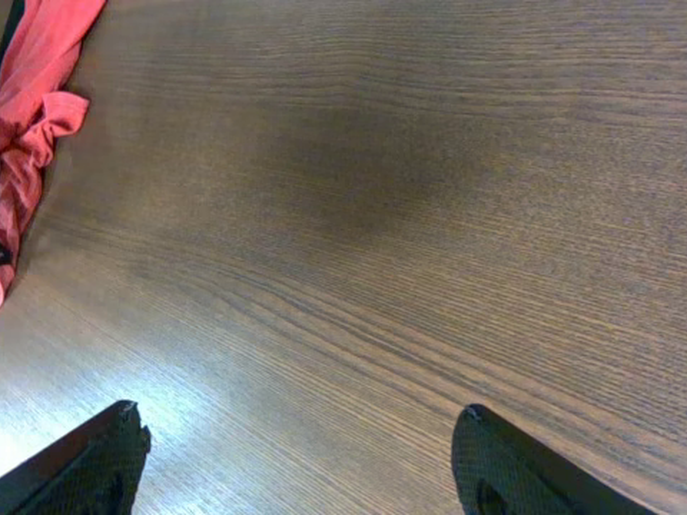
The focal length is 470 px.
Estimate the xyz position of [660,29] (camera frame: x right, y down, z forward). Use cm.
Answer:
(15.9, -11.6, 25.0)

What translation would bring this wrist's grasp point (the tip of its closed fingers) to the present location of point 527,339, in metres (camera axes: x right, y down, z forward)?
(0.102, 0.007, 0.152)

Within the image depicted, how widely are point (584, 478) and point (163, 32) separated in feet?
1.732

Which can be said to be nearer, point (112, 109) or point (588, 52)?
point (588, 52)

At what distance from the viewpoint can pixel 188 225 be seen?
15.09 inches

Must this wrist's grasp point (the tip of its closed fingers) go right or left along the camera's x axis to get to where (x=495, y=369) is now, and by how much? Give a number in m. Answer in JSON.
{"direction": "right", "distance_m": 0.088}

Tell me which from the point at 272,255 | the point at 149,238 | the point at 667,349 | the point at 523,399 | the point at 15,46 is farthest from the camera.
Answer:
the point at 15,46

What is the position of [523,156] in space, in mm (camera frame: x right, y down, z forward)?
(99, -56, 267)

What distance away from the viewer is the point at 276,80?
37.1cm

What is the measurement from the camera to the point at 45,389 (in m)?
0.433

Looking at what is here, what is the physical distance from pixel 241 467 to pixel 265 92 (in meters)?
0.285

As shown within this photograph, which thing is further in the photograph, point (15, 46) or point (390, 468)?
point (15, 46)

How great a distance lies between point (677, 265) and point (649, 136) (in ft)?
0.214

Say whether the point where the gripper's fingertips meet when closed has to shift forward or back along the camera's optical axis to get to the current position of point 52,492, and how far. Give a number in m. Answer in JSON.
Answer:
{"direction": "back", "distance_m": 0.037}

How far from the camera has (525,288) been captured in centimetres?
25.2

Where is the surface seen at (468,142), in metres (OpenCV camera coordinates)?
(0.073, -0.068, 0.284)

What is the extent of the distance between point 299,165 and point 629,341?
0.226 m

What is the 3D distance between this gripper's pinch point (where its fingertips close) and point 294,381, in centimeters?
21.5

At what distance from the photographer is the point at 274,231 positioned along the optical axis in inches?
13.34

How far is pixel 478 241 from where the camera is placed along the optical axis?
0.268 m

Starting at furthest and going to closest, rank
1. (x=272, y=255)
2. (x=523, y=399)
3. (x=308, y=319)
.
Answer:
(x=272, y=255) > (x=308, y=319) > (x=523, y=399)

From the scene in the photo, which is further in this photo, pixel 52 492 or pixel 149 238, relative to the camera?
pixel 149 238

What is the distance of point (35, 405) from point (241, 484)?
273 mm

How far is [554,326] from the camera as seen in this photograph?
0.792ft

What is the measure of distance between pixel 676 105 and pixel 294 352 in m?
0.247

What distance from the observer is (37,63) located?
54.5 cm

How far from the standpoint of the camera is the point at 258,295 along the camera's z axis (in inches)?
13.08
